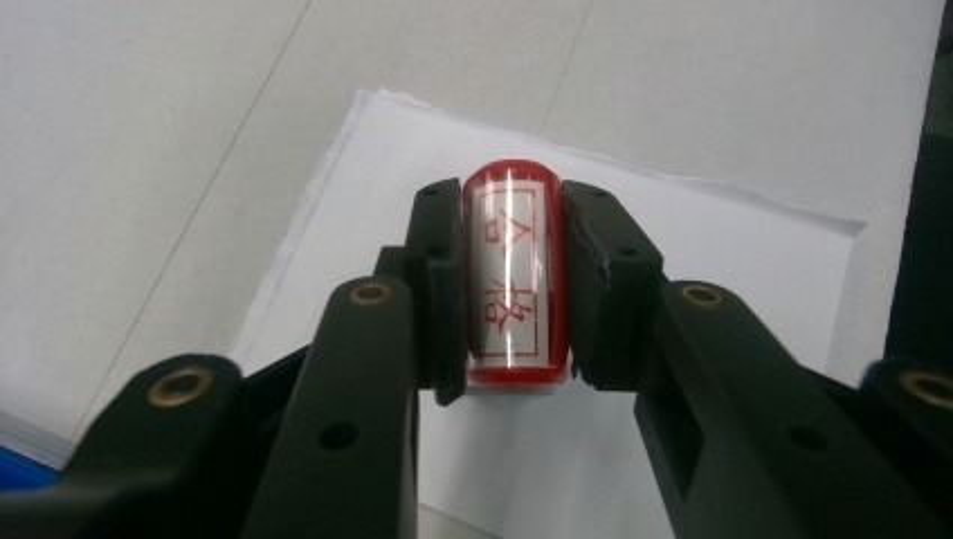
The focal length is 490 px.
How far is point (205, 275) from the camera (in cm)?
14.4
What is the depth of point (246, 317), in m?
0.140
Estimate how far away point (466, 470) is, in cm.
12.6
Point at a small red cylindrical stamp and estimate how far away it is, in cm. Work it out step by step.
Pixel: (511, 192)
Opposite edges: (511, 160), (518, 384)
Size in pixels = √((518 − 511)² + (384 − 160)²) = 224 px
Actual size ≈ 4.9 cm
Depth = focal length × actual size / size in pixels = 490 × 4.9 / 224 = 10.7 cm
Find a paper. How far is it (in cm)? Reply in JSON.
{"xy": [538, 470], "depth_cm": 12.6}
